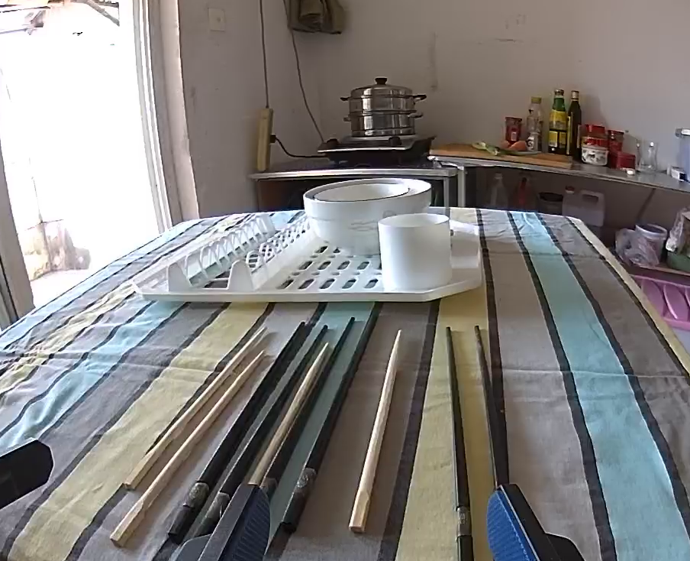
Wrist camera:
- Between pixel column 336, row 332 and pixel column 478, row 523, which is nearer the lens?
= pixel column 478, row 523
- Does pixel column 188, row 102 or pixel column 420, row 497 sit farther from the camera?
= pixel column 188, row 102
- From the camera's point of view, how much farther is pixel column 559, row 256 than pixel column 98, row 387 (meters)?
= 0.204
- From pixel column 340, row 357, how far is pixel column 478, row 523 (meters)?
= 0.174
